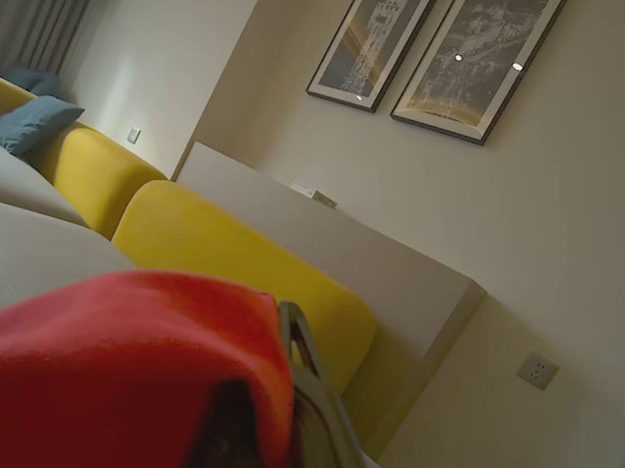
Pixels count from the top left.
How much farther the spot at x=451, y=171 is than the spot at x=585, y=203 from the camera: 21 centimeters.
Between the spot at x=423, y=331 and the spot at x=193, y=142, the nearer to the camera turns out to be the spot at x=423, y=331.
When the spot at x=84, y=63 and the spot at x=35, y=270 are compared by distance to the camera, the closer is the spot at x=35, y=270.
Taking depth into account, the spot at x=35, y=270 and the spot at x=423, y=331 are 99 centimeters apart.
